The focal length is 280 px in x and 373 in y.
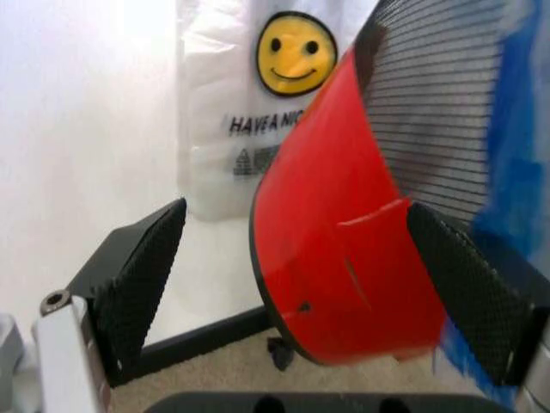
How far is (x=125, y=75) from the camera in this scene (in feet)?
1.089

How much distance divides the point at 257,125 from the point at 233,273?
21.0cm

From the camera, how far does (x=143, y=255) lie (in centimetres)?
8.9

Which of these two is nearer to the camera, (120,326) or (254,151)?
(120,326)

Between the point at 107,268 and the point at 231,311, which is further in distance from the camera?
the point at 231,311

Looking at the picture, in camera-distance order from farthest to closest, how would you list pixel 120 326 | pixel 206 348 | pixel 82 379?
pixel 206 348 → pixel 120 326 → pixel 82 379

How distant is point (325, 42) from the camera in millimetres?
399

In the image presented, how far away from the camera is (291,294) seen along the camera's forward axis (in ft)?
0.747

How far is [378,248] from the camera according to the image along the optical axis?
0.156 m

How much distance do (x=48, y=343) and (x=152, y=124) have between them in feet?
1.101

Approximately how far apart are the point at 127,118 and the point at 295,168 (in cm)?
25.1

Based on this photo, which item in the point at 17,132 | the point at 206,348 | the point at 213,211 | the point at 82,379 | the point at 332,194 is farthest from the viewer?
the point at 206,348

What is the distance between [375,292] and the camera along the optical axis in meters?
0.168

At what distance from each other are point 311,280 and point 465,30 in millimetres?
141

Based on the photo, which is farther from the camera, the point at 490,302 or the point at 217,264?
the point at 217,264

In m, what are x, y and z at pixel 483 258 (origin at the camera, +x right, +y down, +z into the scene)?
(0.063, 0.011, 0.084)

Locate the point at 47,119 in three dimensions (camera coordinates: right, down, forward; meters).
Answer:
(-0.262, -0.077, 0.317)

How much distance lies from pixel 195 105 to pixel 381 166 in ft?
0.935

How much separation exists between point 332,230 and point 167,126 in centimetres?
27.8

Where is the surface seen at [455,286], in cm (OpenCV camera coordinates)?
(6.1, 2.0, 9.4)

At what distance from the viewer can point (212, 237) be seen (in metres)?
0.460

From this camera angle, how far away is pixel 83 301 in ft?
0.236

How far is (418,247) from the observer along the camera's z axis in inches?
4.52
